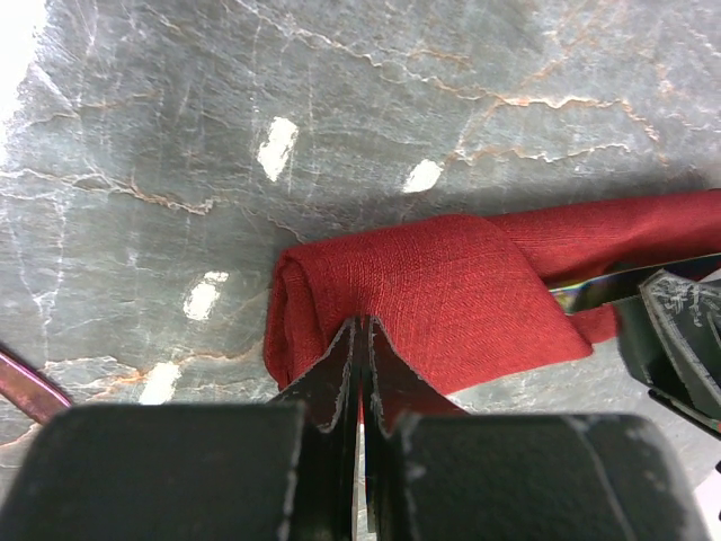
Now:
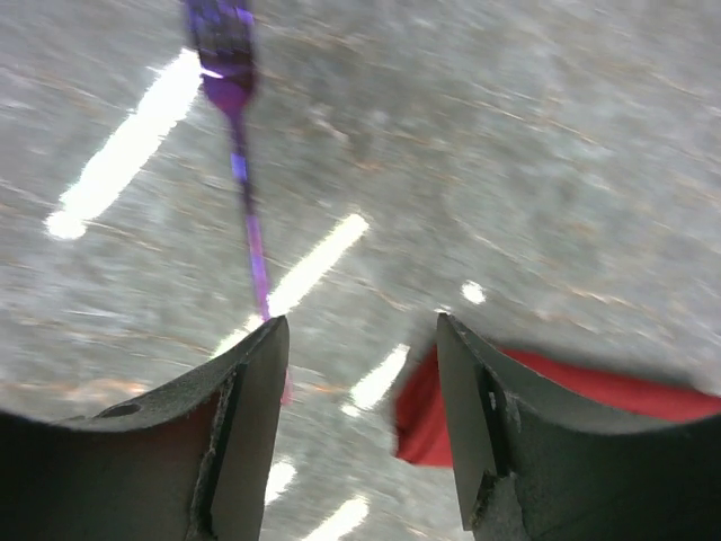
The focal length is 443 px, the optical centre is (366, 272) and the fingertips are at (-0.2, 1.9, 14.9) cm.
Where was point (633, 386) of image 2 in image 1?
[626, 212]
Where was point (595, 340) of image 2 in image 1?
[549, 172]
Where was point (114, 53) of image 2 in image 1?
out of view
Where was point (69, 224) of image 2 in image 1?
out of view
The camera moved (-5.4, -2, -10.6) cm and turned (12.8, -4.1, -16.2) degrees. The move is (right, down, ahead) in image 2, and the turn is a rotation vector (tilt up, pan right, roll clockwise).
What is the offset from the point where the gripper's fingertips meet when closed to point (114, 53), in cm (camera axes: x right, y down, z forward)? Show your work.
Same point in image 1: out of view, so can't triangulate
Depth ≈ 16.4 cm
Right of the camera ≈ -9.5 cm
Down from the camera ≈ -8.2 cm
From the fingertips = (right, down, depth) - fingertips = (-9.5, -8.2, 16.4) - (-0.2, 1.9, 14.9) = (-9.3, -10.1, 1.5) cm
If I closed now, would that point be between the fingertips? no
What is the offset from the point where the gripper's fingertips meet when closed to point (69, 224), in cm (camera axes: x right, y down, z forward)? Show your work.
Same point in image 1: out of view, so can't triangulate
Depth ≈ 18.5 cm
Right of the camera ≈ -12.6 cm
Down from the camera ≈ -2.0 cm
From the fingertips = (right, down, depth) - fingertips = (-12.6, -2.0, 18.5) - (-0.2, 1.9, 14.9) = (-12.4, -3.9, 3.6) cm
If I closed now, would that point be between the fingertips? no
